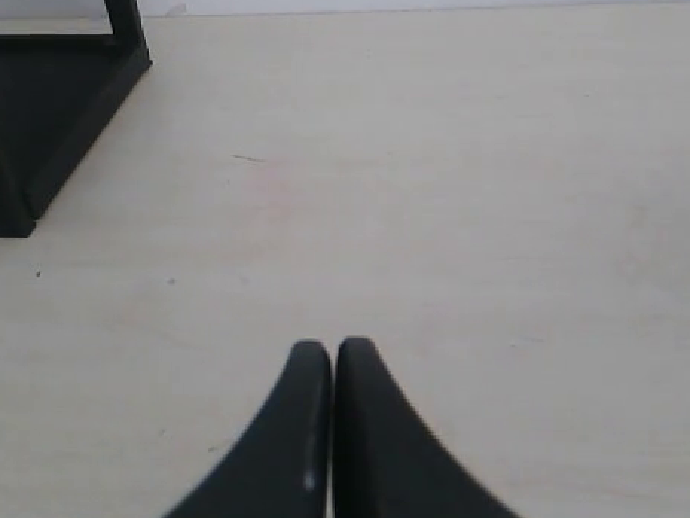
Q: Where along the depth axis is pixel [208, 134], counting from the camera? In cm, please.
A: approx. 50.3 centimeters
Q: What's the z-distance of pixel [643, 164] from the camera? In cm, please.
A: approx. 44.6 centimeters
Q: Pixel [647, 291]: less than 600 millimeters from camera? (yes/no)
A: yes
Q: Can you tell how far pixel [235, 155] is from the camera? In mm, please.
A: approx. 481 millimeters
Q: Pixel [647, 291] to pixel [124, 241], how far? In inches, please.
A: approx. 11.1 inches
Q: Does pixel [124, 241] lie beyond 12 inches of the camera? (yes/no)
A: yes
